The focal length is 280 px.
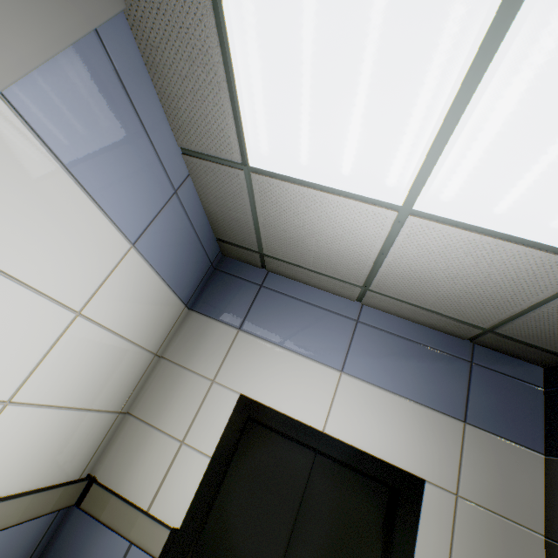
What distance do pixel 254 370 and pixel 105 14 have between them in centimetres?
236

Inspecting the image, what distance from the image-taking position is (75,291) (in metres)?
1.51

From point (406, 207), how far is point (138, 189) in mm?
1569

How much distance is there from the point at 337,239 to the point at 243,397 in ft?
4.90

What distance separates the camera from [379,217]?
1683 millimetres

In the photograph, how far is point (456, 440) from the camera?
2.14 metres

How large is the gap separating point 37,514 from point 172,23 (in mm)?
2817

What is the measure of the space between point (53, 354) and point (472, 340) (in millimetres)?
3078

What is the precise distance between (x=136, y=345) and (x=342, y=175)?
1.92 m

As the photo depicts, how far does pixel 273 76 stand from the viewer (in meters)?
1.24

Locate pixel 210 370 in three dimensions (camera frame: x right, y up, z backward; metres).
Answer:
(-0.61, -0.81, -2.47)

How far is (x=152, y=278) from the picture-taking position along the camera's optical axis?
81.4 inches

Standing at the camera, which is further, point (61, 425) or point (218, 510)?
point (218, 510)

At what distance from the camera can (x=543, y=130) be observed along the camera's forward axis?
1017 millimetres

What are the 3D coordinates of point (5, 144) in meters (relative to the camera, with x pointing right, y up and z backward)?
(-1.01, 0.50, -1.03)

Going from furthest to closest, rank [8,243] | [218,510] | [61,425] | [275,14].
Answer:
[218,510], [61,425], [8,243], [275,14]

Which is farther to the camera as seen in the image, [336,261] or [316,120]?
[336,261]

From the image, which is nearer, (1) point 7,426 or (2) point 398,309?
(1) point 7,426

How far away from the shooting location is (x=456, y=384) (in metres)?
2.33

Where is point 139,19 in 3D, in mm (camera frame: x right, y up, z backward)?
(-635, 1178, -1267)

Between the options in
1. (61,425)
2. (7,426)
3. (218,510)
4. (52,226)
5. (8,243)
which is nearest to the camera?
(8,243)

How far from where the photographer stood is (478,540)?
6.14 feet

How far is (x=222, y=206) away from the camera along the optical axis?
2250 millimetres
